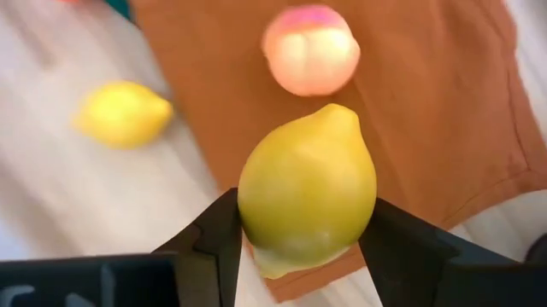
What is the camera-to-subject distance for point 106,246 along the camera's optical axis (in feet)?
0.723

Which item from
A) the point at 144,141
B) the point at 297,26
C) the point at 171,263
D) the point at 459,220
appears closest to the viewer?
the point at 171,263

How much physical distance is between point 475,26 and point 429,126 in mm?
73

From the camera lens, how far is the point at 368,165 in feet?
0.274

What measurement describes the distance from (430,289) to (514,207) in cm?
20.3

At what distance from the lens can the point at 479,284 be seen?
0.053 metres

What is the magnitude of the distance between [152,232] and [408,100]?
0.702ft

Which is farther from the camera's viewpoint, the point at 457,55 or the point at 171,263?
the point at 457,55

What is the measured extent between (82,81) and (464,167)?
28.8cm

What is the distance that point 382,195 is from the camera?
0.201 metres

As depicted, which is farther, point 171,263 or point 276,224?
point 276,224

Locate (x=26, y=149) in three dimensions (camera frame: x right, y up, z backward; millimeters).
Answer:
(-191, 5, -214)

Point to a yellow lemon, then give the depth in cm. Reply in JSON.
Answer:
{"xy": [307, 200], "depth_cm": 7.7}

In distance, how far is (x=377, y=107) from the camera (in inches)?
7.54

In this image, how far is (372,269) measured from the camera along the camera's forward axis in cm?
9.6

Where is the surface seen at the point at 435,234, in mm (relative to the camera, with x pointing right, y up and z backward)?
(43, -20, -72)

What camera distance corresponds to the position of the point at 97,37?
20.3 centimetres

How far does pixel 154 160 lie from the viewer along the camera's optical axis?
212 mm
